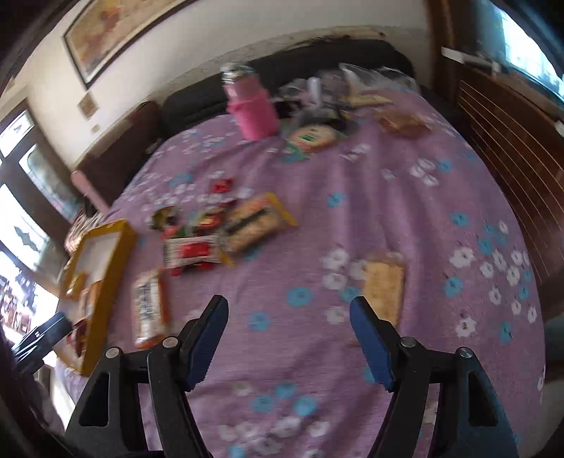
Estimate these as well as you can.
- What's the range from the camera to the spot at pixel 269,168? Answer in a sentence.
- Relative to the camera, the spot at pixel 269,168 sits at a depth of 35.0 cm.
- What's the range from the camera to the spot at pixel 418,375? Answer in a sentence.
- Relative to the camera, the spot at pixel 418,375 sits at a depth of 5.5 cm.
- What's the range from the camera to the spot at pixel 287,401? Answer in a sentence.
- Relative to the camera, the spot at pixel 287,401 sits at a depth of 15.6 cm.
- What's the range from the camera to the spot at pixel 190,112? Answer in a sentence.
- Relative to the camera, the spot at pixel 190,112 sits at a depth of 131.1 cm.
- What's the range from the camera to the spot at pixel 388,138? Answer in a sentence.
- Relative to the camera, the spot at pixel 388,138 sits at a depth of 31.8 cm.
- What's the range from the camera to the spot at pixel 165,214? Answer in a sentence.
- Relative to the camera, the spot at pixel 165,214 sits at a depth of 34.2 cm.
